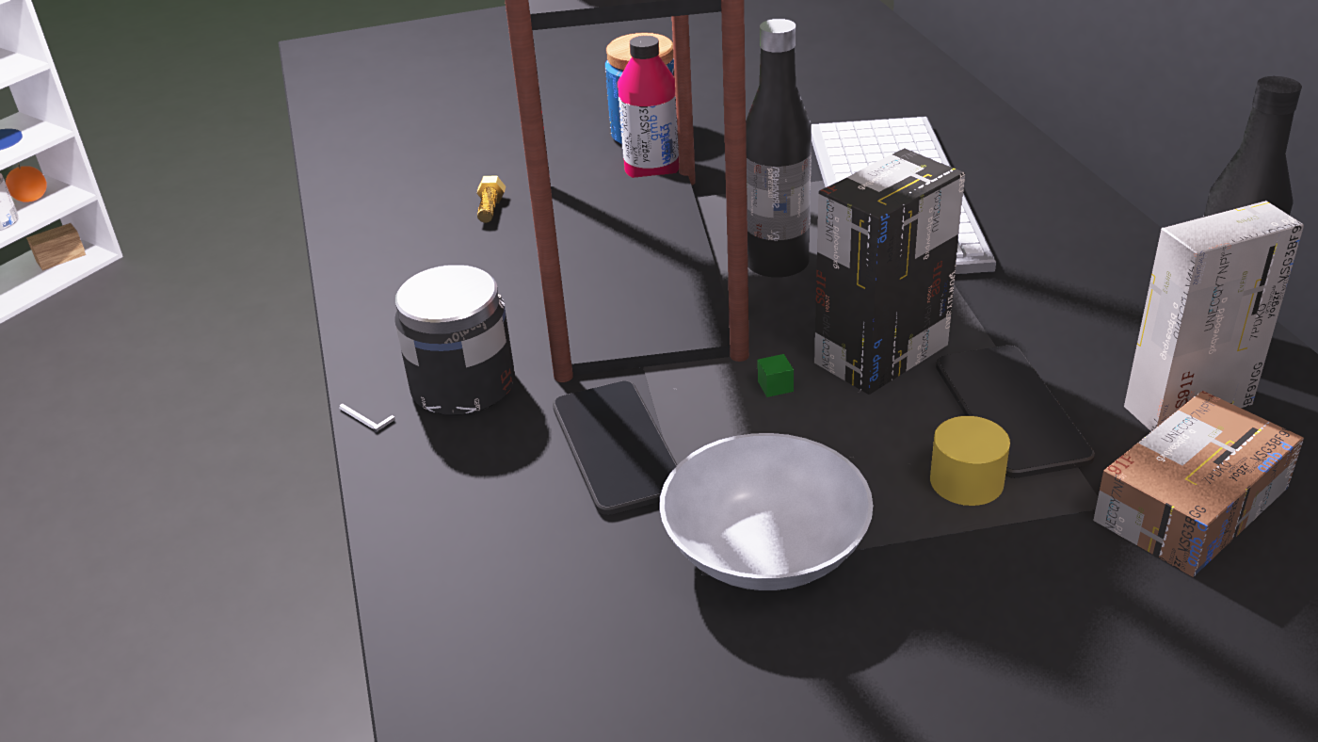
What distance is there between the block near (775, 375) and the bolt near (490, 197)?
41.9 cm
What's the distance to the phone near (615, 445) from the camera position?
98.8 cm
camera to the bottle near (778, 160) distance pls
111.0 cm
